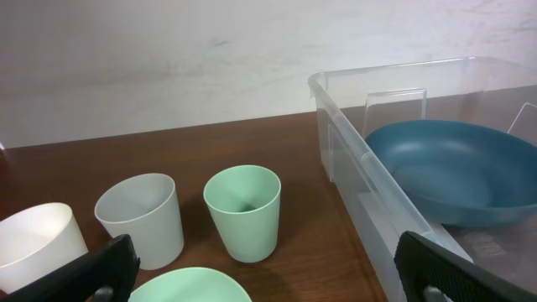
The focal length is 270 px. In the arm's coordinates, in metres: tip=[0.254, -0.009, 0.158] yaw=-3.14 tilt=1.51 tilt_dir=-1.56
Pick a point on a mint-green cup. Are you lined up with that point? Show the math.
Mint-green cup: pixel (243, 189)
Where the gripper would land if lowered straight down: below the picture
Gap right in the picture ≈ -0.040 m
Gap up in the picture ≈ 0.186 m
Picture right, in the arm's axes = (cos(yaw), sin(yaw)) = (cos(-3.14), sin(-3.14)) = (-1.000, -0.002)
Picture up, in the arm's axes = (-sin(yaw), cos(yaw)) = (0.002, -1.000)
Move = gap right × picture right + gap up × picture up = -0.040 × (-1.000, -0.002) + 0.186 × (0.002, -1.000) = (0.040, -0.186) m
New position = tip + move = (0.254, -0.009) + (0.040, -0.186) = (0.294, -0.195) m
Distance to move = √(0.040² + (-0.186)²) = 0.190 m
Lined up (within 0.02 m)? 0.190 ≥ 0.02, so no
